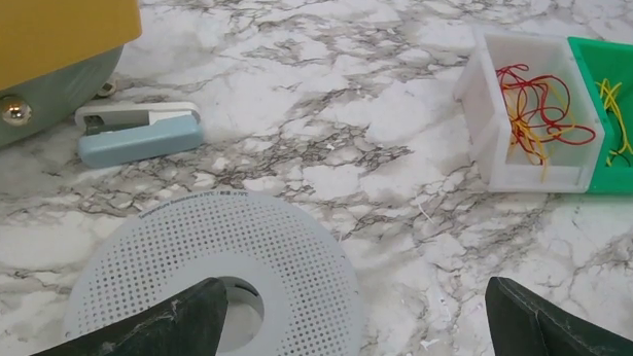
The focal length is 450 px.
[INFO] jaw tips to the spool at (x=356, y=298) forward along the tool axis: 0.10 m
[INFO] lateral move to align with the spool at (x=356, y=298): Left 0.01 m
